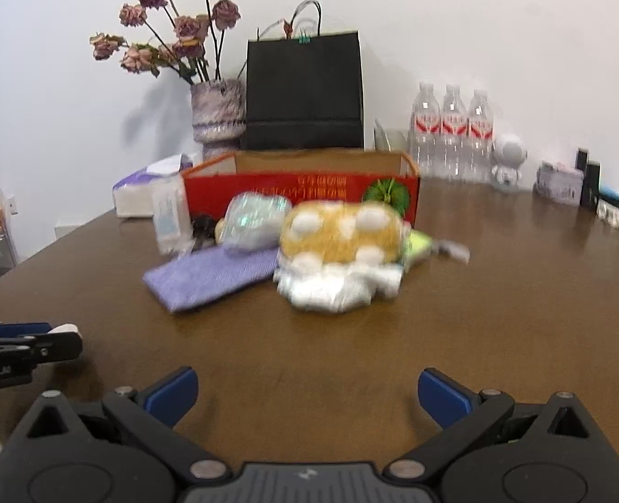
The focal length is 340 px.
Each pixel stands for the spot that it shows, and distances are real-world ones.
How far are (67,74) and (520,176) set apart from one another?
4.820 ft

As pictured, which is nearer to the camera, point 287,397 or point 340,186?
point 287,397

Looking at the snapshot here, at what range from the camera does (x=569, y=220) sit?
1.646 feet

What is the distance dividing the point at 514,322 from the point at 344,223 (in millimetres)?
163

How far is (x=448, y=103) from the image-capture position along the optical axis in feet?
2.222

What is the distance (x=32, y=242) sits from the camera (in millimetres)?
1258

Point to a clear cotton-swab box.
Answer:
(170, 222)

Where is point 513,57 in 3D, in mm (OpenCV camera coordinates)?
(481, -484, 605)

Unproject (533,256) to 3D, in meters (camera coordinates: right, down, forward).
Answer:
(0.276, -0.002, 0.351)

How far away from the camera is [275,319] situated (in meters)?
0.255

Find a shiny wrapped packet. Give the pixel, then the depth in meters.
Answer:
(254, 219), 0.319 meters

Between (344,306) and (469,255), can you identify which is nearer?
(344,306)

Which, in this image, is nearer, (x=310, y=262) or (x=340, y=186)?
(x=310, y=262)

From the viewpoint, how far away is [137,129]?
0.913 meters

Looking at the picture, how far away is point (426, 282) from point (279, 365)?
0.163 meters

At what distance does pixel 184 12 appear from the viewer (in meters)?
0.728

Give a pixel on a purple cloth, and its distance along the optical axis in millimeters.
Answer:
(213, 276), 293 millimeters

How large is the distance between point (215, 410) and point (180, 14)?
3.290ft

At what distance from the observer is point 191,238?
38.4cm

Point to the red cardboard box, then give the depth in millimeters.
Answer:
(304, 188), 417 millimeters

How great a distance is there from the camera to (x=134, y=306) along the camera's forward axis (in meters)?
0.276
